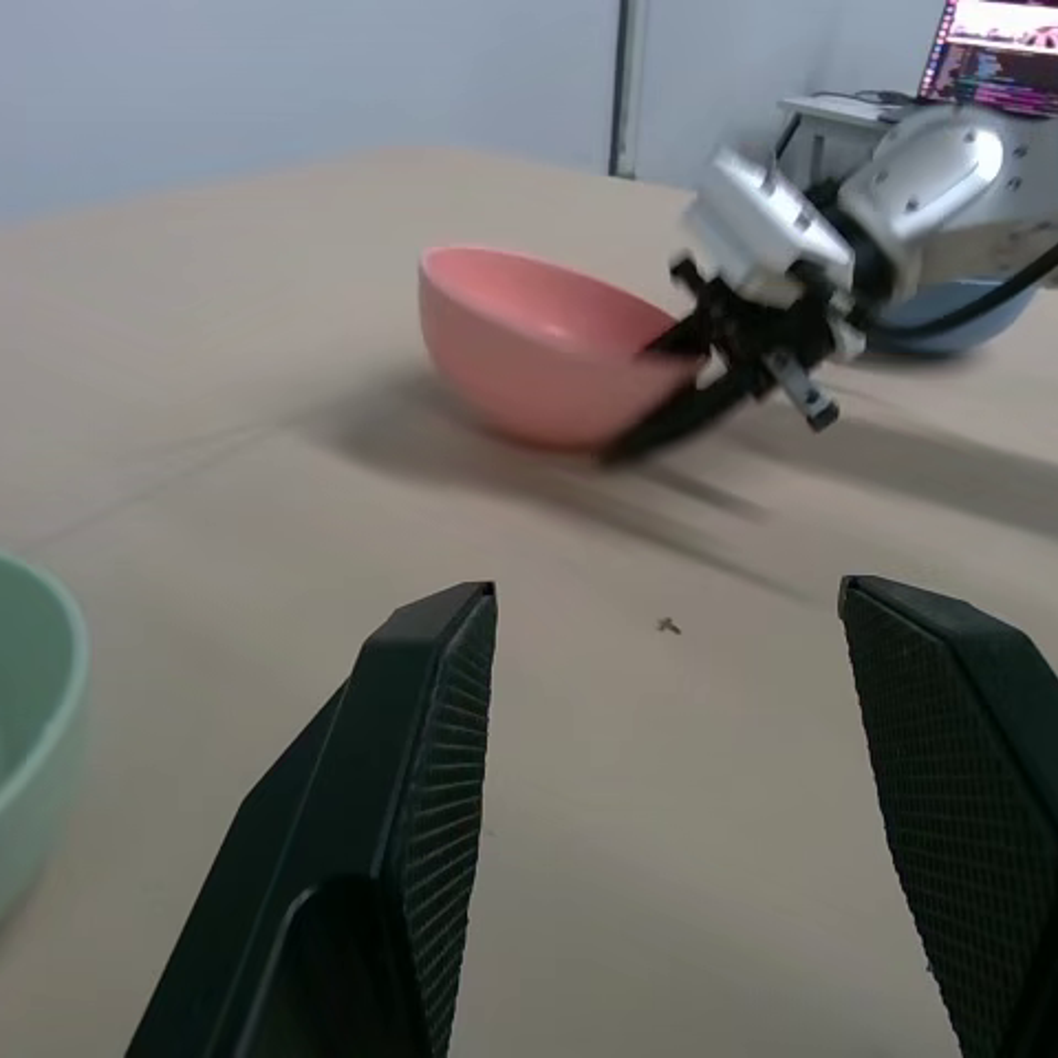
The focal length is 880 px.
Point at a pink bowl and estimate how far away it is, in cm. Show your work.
Location: (534, 340)
Endpoints: (422, 312), (663, 397)
Apparent size = sqrt((663 - 422)^2 + (397 - 312)^2) = 256 px
Actual size ≈ 10.7 cm
Distance from the camera = focal length * actual size / apparent size = 880 * 10.7 / 256 = 36.8 cm
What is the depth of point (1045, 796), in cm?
6.1
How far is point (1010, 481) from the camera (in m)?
0.402
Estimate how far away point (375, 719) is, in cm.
6.8
